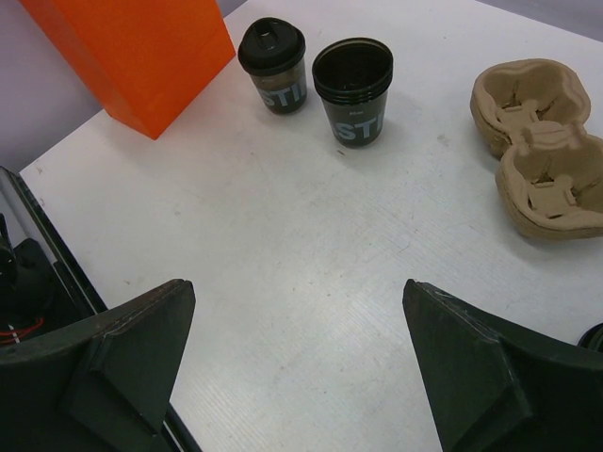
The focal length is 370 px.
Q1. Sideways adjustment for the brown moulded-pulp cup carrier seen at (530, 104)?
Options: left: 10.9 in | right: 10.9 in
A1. right: 10.9 in

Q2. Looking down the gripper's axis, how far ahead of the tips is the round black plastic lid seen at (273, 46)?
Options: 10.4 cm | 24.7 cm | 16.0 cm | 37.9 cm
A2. 37.9 cm

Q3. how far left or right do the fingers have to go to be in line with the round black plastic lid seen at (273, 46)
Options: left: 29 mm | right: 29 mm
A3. left: 29 mm

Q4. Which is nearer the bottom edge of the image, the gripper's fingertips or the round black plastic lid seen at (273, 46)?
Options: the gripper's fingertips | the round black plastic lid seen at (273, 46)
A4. the gripper's fingertips

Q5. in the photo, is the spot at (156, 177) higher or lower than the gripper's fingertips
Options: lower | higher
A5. higher

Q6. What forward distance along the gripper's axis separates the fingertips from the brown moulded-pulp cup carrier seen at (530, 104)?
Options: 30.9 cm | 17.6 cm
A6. 30.9 cm

